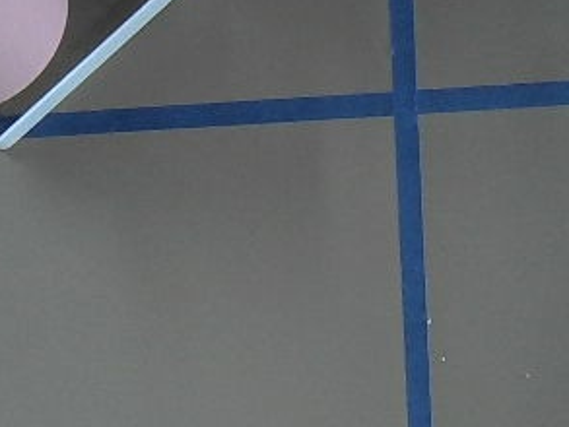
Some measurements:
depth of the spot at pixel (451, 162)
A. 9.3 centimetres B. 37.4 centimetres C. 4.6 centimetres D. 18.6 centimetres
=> B. 37.4 centimetres
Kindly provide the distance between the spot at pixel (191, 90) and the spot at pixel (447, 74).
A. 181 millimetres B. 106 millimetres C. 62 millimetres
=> B. 106 millimetres
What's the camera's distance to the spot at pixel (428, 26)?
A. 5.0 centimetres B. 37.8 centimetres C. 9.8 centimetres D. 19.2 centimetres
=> B. 37.8 centimetres
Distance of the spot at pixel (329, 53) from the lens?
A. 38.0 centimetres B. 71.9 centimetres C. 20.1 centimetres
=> A. 38.0 centimetres
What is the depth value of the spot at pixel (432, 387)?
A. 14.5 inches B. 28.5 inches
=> A. 14.5 inches
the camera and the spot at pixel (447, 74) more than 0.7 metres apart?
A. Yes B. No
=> B. No
